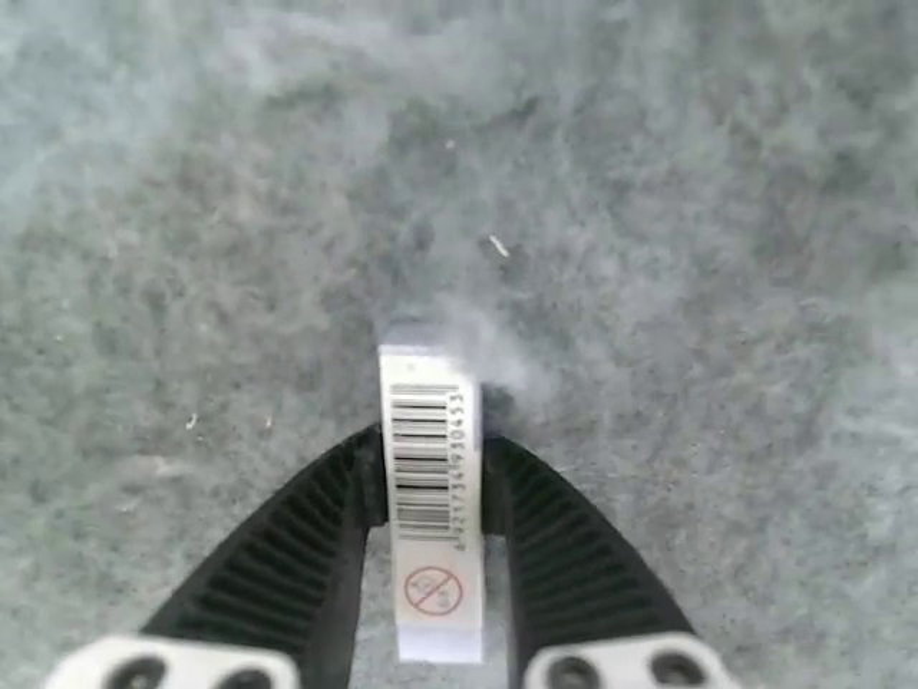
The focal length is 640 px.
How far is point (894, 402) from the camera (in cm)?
12.4
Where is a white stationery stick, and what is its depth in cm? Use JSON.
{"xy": [426, 495], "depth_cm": 11.7}
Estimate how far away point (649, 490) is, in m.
0.13
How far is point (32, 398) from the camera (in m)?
0.12
